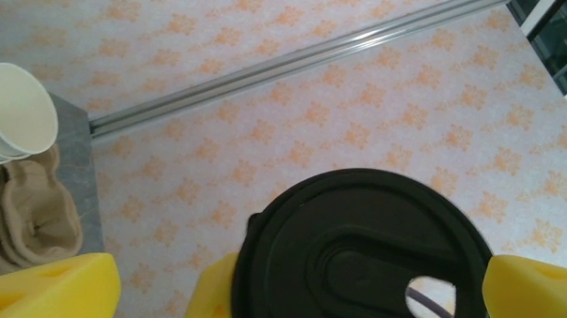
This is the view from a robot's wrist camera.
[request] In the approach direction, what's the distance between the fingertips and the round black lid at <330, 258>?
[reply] Approx. 2.0 centimeters
